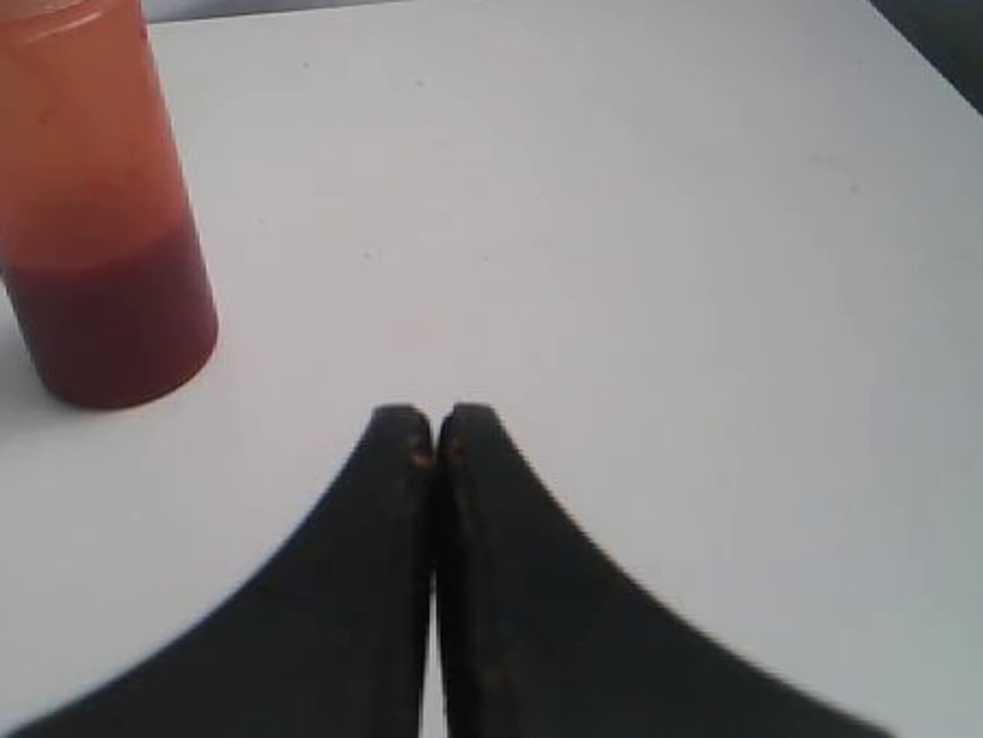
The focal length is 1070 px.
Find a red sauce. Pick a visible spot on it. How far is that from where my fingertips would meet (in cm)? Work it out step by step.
Where the fingertips would meet: pixel (431, 538), depth ≈ 12.0 cm
Red sauce: pixel (122, 331), depth ≈ 38.2 cm
Forward = object depth - fingertip depth = 38.2 - 12.0 = 26.2 cm
Right of the fingertips ≈ -10.7 cm
Down from the fingertips ≈ 0.0 cm
Straight-line distance = √(forward² + right² + down²) = √(26.2² + (-10.7)² + 0.0²) = 28.3 cm
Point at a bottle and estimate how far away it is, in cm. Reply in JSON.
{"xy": [31, 37], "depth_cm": 31.9}
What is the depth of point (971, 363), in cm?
38.1
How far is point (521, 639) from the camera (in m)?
0.070
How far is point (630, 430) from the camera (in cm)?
36.7
